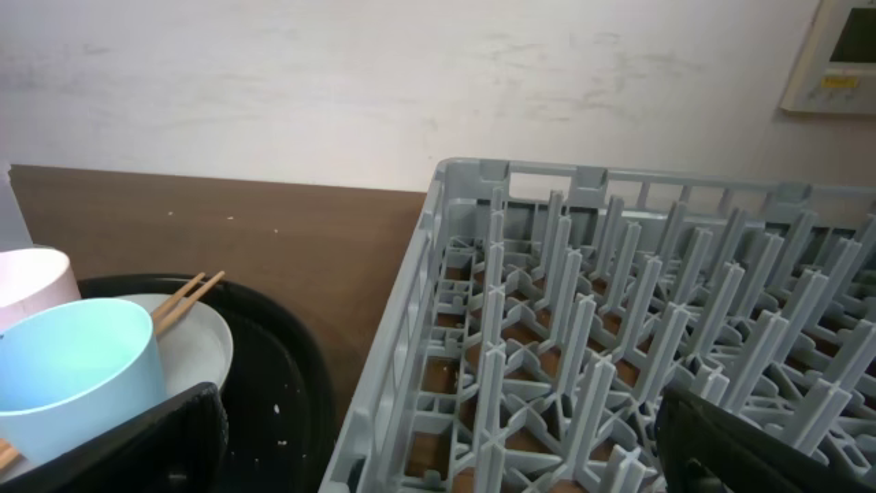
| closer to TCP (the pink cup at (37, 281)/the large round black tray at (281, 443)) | large round black tray |
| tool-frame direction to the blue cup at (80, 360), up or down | down |
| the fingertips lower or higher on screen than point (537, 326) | lower |
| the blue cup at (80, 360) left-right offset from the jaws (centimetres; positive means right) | -20.1 |
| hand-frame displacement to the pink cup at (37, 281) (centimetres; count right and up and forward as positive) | (-25.1, -6.4, 16.9) |
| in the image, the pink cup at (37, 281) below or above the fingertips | above |
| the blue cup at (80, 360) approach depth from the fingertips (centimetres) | 12.6 |
